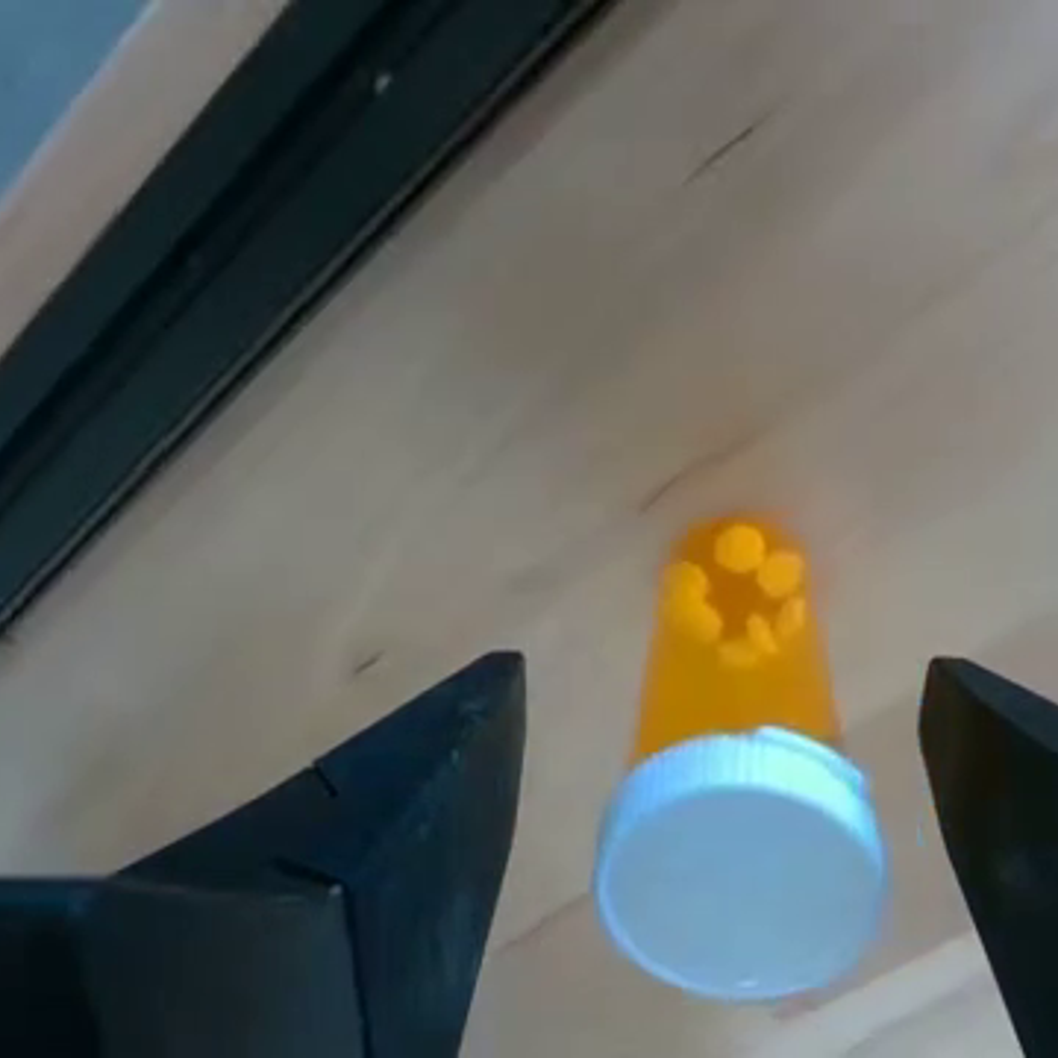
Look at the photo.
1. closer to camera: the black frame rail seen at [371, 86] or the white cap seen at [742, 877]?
white cap
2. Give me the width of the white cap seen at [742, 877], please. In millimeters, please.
27
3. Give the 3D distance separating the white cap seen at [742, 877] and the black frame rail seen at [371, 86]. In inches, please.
4.0
